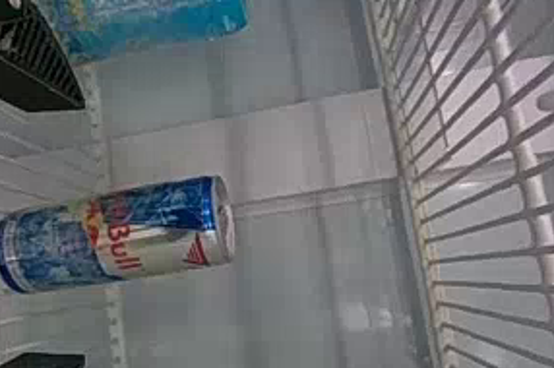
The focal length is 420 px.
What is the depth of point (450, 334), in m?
0.330
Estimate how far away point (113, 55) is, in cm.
28.9
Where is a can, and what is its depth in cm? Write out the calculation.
Pixel: (146, 231)
Edge pixels: (106, 194), (120, 280)
Apparent span = sqrt((120 - 106)^2 + (280 - 194)^2) = 87 px
True span: about 4.9 cm
Distance from the camera = focal length * true span / apparent span = 420 * 4.9 / 87 = 23.7 cm
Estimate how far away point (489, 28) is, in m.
0.199
